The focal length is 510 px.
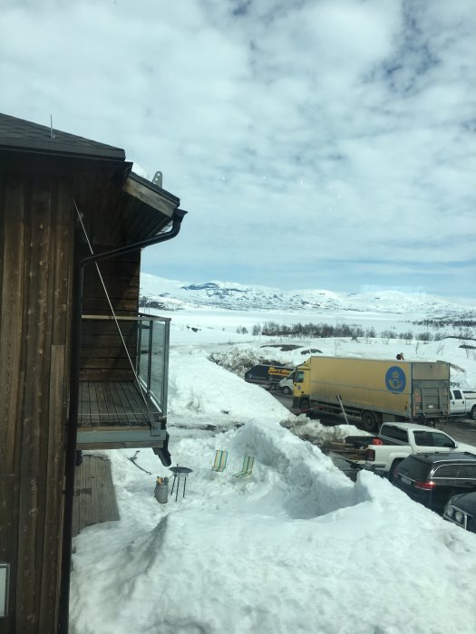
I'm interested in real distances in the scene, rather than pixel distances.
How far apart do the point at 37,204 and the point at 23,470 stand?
2482 millimetres

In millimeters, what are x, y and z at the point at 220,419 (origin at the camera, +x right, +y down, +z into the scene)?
(-729, 4357, 21484)

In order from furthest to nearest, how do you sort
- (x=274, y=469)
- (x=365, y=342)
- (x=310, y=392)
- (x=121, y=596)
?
(x=365, y=342) → (x=310, y=392) → (x=274, y=469) → (x=121, y=596)

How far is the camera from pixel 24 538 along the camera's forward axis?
4676 millimetres

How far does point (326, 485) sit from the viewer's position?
9.80 m

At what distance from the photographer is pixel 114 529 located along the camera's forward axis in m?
8.04

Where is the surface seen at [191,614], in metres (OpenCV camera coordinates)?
(-0.48, 3.06, 5.22)

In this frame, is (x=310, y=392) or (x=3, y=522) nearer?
(x=3, y=522)

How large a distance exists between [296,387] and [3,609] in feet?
70.7

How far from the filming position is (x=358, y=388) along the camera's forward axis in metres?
22.2

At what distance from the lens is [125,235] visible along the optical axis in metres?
7.85

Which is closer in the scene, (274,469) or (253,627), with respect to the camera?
(253,627)

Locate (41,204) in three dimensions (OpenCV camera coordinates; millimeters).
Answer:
(-1849, -1061, 4770)

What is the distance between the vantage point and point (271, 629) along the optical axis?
507 cm

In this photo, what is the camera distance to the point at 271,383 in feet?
112

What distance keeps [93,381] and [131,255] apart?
2.34 m

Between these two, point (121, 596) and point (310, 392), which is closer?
point (121, 596)

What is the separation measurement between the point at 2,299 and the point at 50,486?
181 centimetres

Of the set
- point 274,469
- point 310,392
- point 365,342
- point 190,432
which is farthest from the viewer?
point 365,342

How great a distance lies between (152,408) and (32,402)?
186cm

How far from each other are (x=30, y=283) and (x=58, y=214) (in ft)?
2.33

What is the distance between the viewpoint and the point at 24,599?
15.2 feet

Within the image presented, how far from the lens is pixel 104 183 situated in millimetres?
5098
